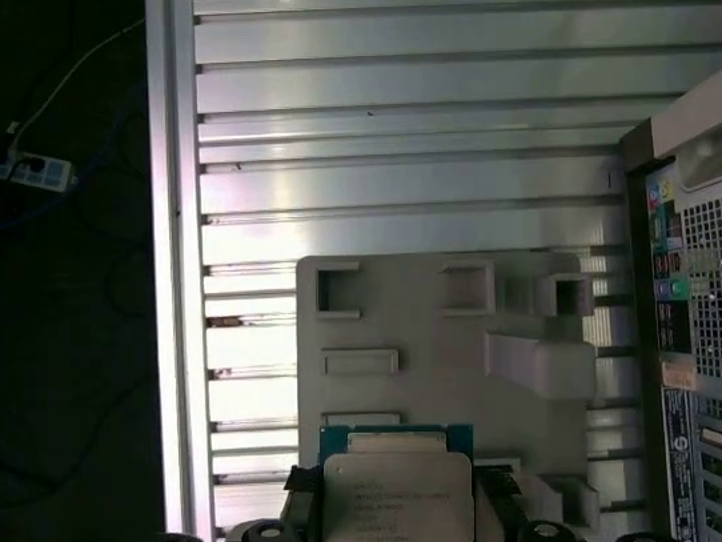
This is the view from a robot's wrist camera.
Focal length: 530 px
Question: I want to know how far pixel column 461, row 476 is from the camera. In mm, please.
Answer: 143mm

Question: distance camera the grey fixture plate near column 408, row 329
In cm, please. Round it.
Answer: 40cm

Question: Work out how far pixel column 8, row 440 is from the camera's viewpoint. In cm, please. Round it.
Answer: 118cm

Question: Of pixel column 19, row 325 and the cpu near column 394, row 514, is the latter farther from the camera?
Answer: no

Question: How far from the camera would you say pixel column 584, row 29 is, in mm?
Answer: 422mm

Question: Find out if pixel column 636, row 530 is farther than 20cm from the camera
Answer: yes

